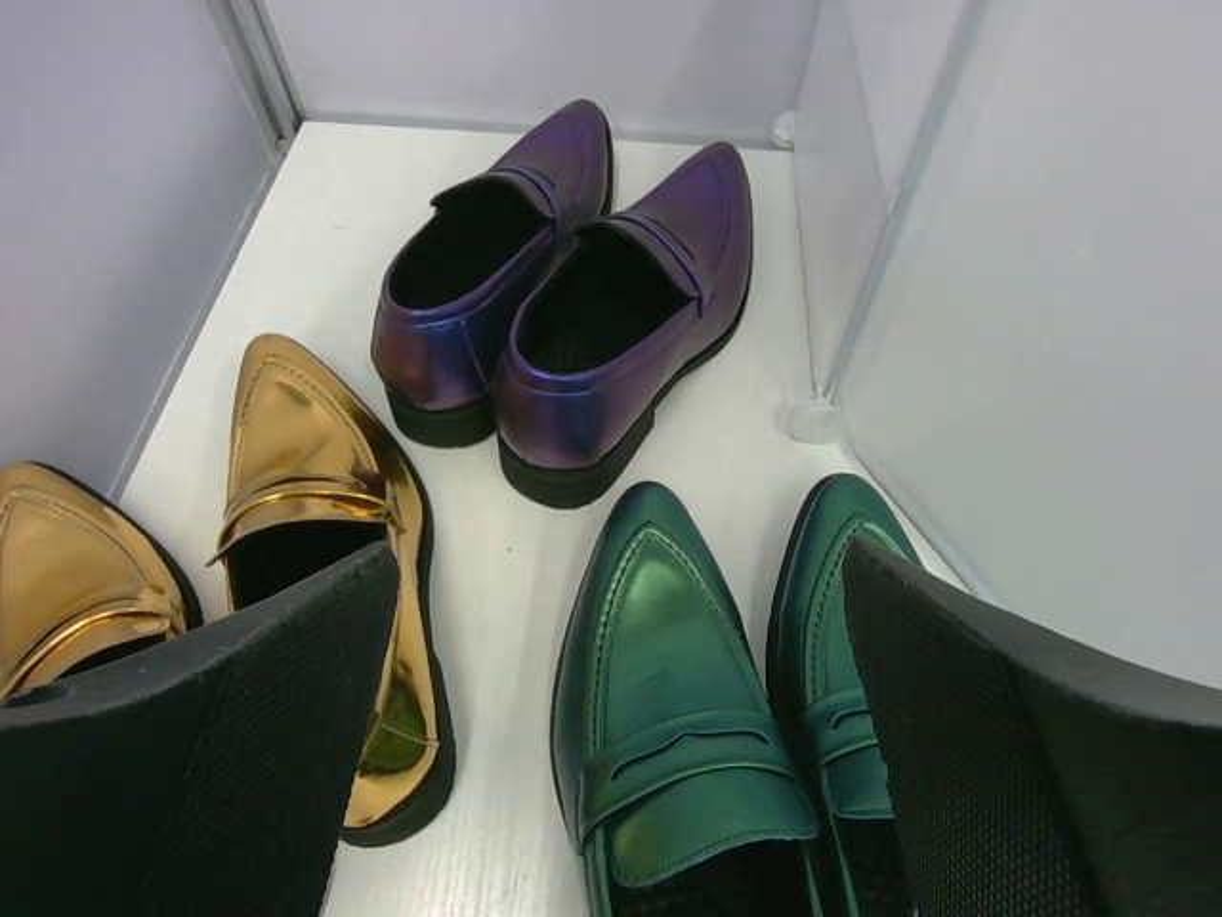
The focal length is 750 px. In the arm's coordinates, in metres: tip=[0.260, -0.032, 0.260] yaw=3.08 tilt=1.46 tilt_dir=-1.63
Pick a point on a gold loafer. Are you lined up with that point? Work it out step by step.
Gold loafer: pixel (325, 486)
Where the gripper would land if lowered vertically: (607, 759)
Error right in the image ≈ -0.135 m
Error up in the image ≈ 0.119 m
Image right, in the arm's axes = (cos(yaw), sin(yaw)) = (cos(3.08), sin(3.08)) = (-0.998, 0.062)
Image up, in the arm's axes = (-sin(yaw), cos(yaw)) = (-0.062, -0.998)
Move = error right * image right + error up * image up = -0.135 * (-0.998, 0.062) + 0.119 * (-0.062, -0.998) = (0.127, -0.127) m
New position = tip + move = (0.260, -0.032) + (0.127, -0.127) = (0.387, -0.159) m
Length of the move = sqrt(0.127^2 + (-0.127)^2) = 0.180 m
Lined up (within 0.02 m)? 0.180 >= 0.02, so no
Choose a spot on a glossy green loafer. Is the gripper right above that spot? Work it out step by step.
Glossy green loafer: pixel (690, 816)
Where the gripper would land if lowered vertically: (607, 759)
Error right in the image ≈ 0.031 m
Error up in the image ≈ -0.025 m
Image right, in the arm's axes = (cos(yaw), sin(yaw)) = (cos(3.08), sin(3.08)) = (-0.998, 0.062)
Image up, in the arm's axes = (-sin(yaw), cos(yaw)) = (-0.062, -0.998)
Move = error right * image right + error up * image up = 0.031 * (-0.998, 0.062) + (-0.025) * (-0.062, -0.998) = (-0.029, 0.027) m
New position = tip + move = (0.260, -0.032) + (-0.029, 0.027) = (0.231, -0.005) m
Length of the move = sqrt((-0.029)^2 + 0.027^2) = 0.040 m
Lined up (within 0.02 m)? 0.040 >= 0.02, so no
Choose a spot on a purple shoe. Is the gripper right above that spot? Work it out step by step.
Purple shoe: pixel (461, 277)
Where the gripper would land if lowered vertically: (607, 759)
Error right in the image ≈ -0.087 m
Error up in the image ≈ 0.261 m
Image right, in the arm's axes = (cos(yaw), sin(yaw)) = (cos(3.08), sin(3.08)) = (-0.998, 0.062)
Image up, in the arm's axes = (-sin(yaw), cos(yaw)) = (-0.062, -0.998)
Move = error right * image right + error up * image up = -0.087 * (-0.998, 0.062) + 0.261 * (-0.062, -0.998) = (0.071, -0.266) m
New position = tip + move = (0.260, -0.032) + (0.071, -0.266) = (0.331, -0.298) m
Length of the move = sqrt(0.071^2 + (-0.266)^2) = 0.275 m
Lined up (within 0.02 m)? 0.275 >= 0.02, so no
